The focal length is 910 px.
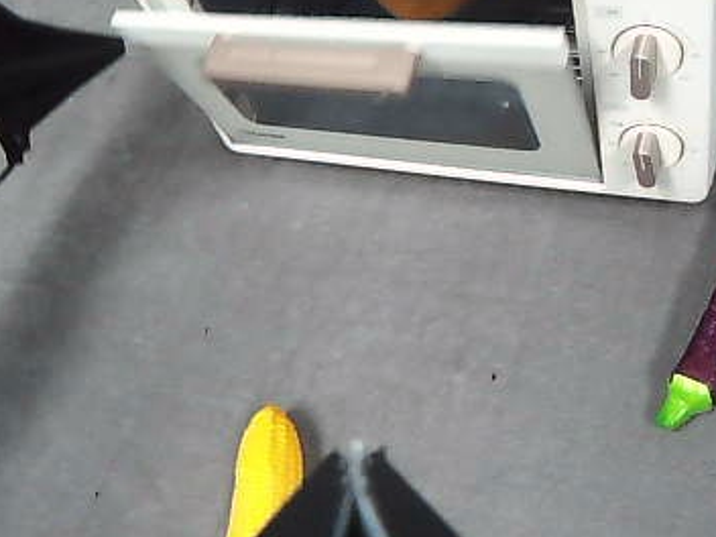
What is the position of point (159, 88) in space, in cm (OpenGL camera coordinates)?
(-18.0, 16.4, -84.1)

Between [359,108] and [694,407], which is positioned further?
[359,108]

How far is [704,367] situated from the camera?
517mm

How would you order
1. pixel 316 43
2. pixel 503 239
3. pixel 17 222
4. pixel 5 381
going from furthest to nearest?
1. pixel 17 222
2. pixel 5 381
3. pixel 503 239
4. pixel 316 43

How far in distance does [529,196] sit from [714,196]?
123 mm

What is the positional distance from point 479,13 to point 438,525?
1.542 feet

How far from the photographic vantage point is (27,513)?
0.620m

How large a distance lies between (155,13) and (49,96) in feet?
0.322

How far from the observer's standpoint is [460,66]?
0.536m

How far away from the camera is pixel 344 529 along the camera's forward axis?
0.105m

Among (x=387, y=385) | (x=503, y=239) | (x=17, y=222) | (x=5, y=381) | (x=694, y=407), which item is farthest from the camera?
(x=17, y=222)

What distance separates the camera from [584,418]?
0.550 m

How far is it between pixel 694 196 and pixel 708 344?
0.106 metres

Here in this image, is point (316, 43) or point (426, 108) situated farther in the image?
point (426, 108)

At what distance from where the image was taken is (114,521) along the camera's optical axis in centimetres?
59.8

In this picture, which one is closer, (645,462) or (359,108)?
(645,462)

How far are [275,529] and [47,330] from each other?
65.1 cm

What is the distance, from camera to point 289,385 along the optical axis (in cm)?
62.1

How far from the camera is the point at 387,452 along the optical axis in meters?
0.572

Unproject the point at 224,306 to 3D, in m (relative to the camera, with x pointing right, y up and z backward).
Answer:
(-0.098, -0.028, -0.676)

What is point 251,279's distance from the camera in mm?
683

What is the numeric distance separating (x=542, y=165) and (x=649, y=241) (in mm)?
87

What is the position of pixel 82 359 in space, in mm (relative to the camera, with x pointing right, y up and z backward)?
(-205, -68, -684)
